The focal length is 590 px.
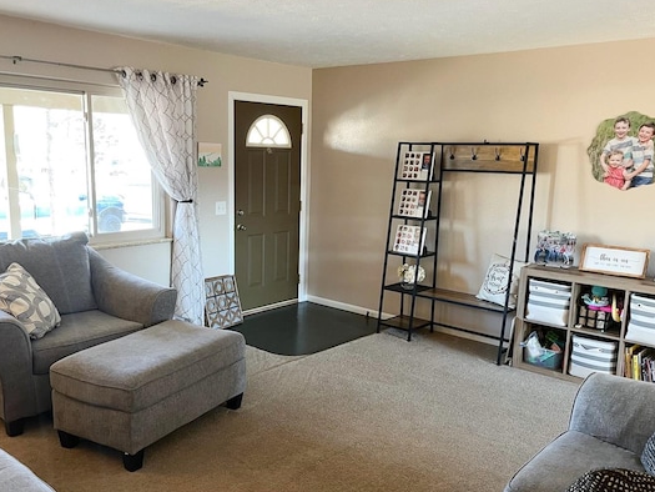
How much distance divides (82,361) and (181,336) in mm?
566

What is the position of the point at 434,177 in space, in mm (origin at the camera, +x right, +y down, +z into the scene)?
(890, -563, 4931)

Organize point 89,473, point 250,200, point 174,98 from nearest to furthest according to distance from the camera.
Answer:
point 89,473 → point 174,98 → point 250,200

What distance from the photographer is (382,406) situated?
140 inches

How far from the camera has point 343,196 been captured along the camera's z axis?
5.68 m

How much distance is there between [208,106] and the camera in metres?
4.93

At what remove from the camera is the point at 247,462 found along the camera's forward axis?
9.41 feet

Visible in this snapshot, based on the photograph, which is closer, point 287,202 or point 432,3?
point 432,3

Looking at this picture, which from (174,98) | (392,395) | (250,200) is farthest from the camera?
(250,200)

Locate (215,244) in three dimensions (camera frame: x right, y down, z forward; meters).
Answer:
(-0.99, -0.02, 5.18)

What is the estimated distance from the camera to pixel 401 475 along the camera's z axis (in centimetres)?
280

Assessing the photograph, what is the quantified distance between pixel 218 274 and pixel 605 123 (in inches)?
129

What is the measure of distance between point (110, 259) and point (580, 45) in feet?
12.3

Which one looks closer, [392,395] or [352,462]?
[352,462]

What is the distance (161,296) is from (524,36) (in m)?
2.91

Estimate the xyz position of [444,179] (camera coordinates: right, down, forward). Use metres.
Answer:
(0.98, -0.56, 4.97)

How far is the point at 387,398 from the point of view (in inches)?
145

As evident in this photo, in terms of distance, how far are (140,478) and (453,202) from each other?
3274 mm

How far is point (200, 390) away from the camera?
311cm

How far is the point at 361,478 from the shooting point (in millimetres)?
2761

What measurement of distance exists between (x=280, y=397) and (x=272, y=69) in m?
3.11

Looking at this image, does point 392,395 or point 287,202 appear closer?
point 392,395

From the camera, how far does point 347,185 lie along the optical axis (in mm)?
5643
